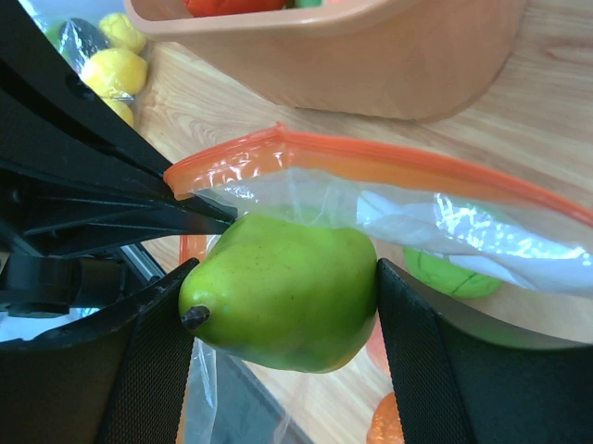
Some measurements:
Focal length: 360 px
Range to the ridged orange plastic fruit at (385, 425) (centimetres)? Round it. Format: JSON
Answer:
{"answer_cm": 23}
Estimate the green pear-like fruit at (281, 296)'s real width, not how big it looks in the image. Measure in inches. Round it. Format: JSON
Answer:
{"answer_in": 2}
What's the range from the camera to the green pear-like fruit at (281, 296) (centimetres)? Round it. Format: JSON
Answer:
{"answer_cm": 11}
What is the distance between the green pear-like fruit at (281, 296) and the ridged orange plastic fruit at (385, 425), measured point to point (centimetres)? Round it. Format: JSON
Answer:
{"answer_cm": 17}
